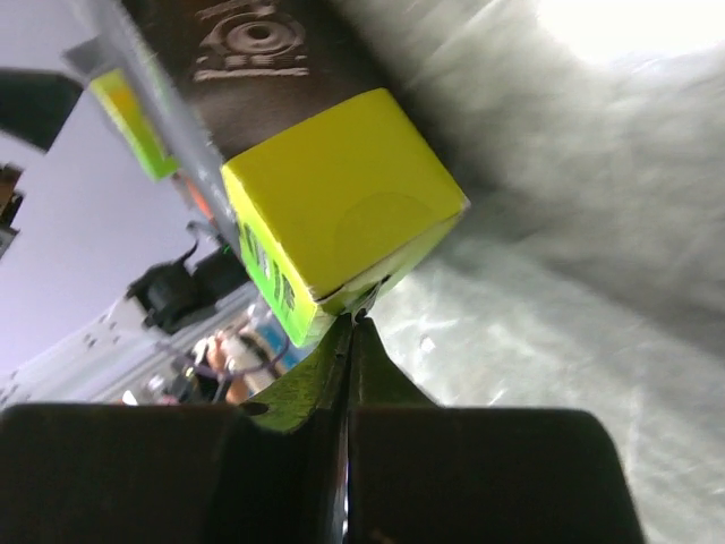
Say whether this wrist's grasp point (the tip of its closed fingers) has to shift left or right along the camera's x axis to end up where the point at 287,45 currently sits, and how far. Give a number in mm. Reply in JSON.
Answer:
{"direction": "left", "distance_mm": 19}

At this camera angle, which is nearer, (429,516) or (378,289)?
(429,516)

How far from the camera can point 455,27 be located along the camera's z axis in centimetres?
10.8

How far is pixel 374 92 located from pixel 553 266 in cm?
7.2

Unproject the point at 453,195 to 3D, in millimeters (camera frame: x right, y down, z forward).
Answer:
(22, -20, 118)

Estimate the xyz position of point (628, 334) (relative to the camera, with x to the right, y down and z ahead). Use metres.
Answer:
(0.071, 0.018, 0.122)

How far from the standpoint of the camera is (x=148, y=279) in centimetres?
57.1

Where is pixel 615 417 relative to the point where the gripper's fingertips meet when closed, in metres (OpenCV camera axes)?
(0.089, 0.032, 0.001)

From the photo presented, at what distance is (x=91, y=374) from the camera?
548mm

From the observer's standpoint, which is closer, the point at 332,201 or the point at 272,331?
the point at 332,201

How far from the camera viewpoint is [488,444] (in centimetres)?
3.2

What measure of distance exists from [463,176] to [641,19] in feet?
0.223

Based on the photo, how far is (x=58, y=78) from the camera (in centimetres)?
23.1

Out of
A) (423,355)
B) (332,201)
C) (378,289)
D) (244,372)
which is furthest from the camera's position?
(244,372)

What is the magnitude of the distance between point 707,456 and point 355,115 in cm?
13.8

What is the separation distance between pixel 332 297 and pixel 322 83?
2.37 inches

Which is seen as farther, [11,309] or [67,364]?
[11,309]

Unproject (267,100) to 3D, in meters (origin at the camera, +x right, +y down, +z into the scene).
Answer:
(-0.028, -0.046, 0.120)

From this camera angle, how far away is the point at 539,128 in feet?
0.347

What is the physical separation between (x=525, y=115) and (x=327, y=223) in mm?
55

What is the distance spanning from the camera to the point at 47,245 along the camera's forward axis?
28.82 inches

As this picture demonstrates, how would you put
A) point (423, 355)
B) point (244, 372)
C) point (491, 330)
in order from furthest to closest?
point (244, 372) → point (423, 355) → point (491, 330)

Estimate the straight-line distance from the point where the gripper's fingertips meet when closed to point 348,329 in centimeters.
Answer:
2.1

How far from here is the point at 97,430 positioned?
3.3cm

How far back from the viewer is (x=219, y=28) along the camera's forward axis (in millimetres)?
127

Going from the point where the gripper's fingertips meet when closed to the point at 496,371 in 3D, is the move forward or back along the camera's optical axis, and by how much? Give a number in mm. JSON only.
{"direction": "forward", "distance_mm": 55}

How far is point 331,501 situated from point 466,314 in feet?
0.464
